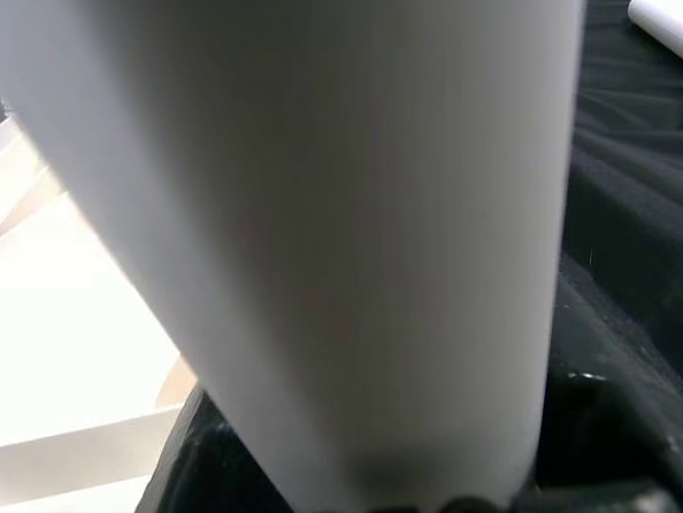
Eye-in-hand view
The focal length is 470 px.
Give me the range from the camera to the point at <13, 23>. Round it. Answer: Approximately 4 cm.
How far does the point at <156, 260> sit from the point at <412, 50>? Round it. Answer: It's about 4 cm.
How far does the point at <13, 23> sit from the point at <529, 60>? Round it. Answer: 5 cm
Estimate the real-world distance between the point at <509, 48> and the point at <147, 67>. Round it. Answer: Just about 3 cm.
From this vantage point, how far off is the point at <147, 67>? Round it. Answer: Looks like 4 cm.
